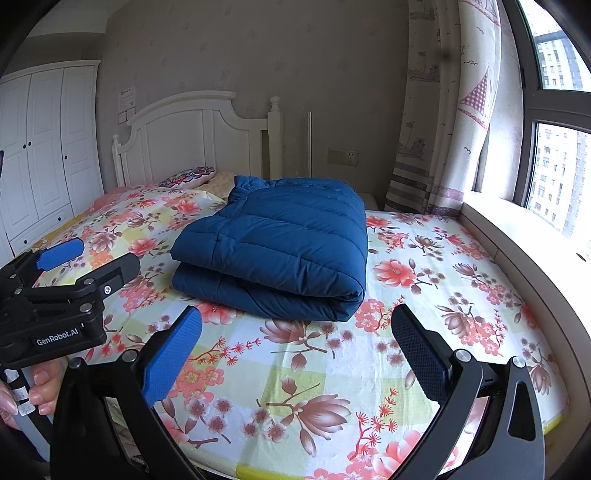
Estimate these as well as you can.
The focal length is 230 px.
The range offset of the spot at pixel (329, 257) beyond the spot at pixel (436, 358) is 6.8 inches.
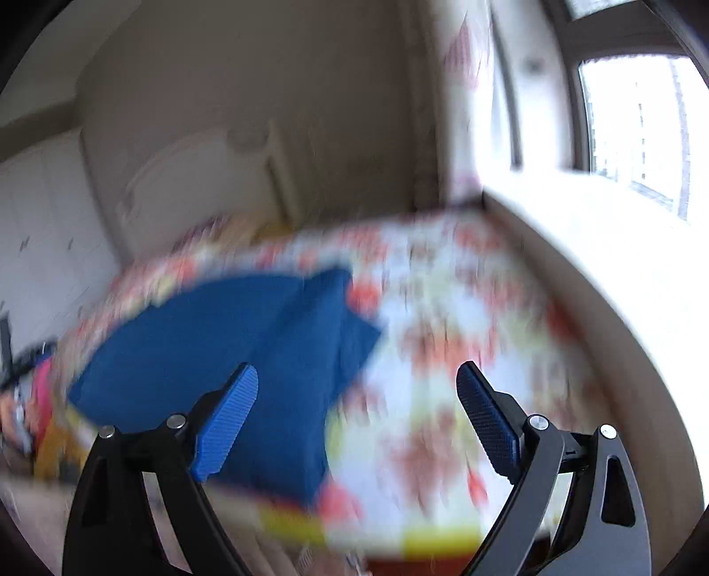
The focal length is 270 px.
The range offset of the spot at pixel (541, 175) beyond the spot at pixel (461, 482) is 15.2 inches.
